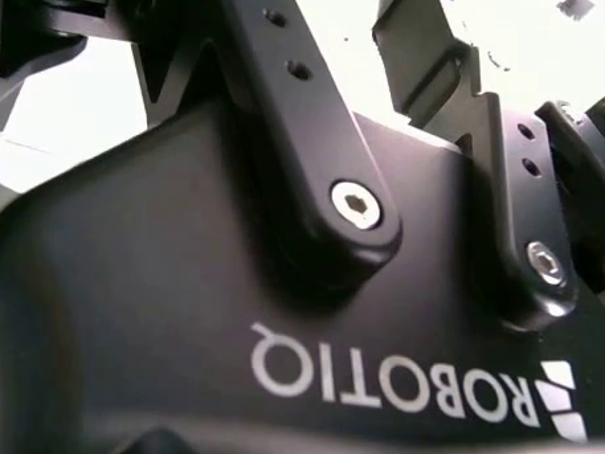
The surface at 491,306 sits 0.09 meters from the camera.
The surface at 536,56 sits 0.18 meters from the camera.
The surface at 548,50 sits 0.18 meters from the camera.
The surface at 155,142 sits 0.08 meters from the camera.
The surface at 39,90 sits 0.19 meters from the camera.
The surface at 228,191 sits 0.08 meters from the camera.
